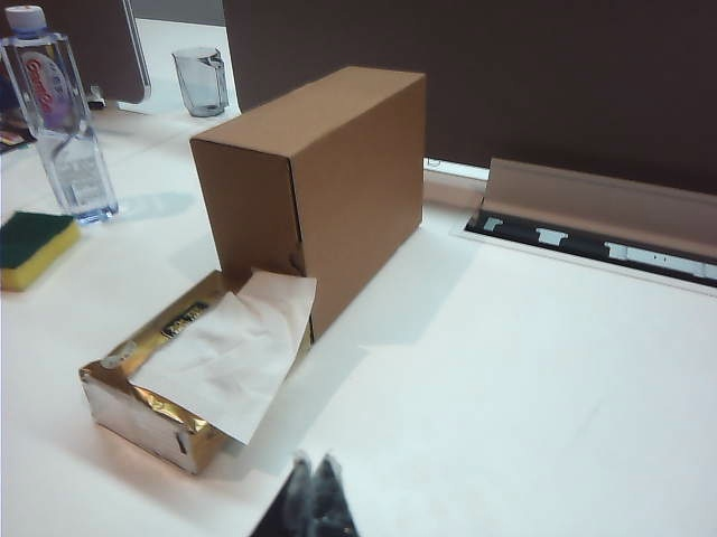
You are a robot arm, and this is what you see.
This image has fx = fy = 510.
1. Work out how much farther point (315,113) lies from the camera than point (213,367) does. Reply in plain English.
In this image, point (315,113) is behind point (213,367) by roughly 7.1 centimeters.
2. From where this photo was taken, how far away is the tissue pack at (184,380)? Reply in plain English.
The distance between the lens and the tissue pack at (184,380) is 33.2 centimeters.
3. how far away is point (374,26) from the tissue pack at (184,380)
Reply in plain English.
Taking depth into account, the tissue pack at (184,380) and point (374,26) are 50.7 centimeters apart.
4. Distance of point (262,170) from the lens? Reply in plain English.
Seen from the camera, point (262,170) lies at a depth of 35.6 centimeters.
5. Give the depth of point (374,26) relative to the camera. Reply in plain English.
Point (374,26) sits 64.4 centimeters from the camera.
6. What's the length of the vector from point (48,143) to point (103,243)? Reply in plain English.
Taking depth into account, point (48,143) and point (103,243) are 11.8 centimeters apart.
7. Work out how far point (48,143) is from the camera's viewpoint. Reply in plain English.
The image puts point (48,143) at a depth of 54.9 centimeters.
8. What's the camera depth reading for point (103,243)? Reply in plain English.
The image puts point (103,243) at a depth of 57.6 centimeters.
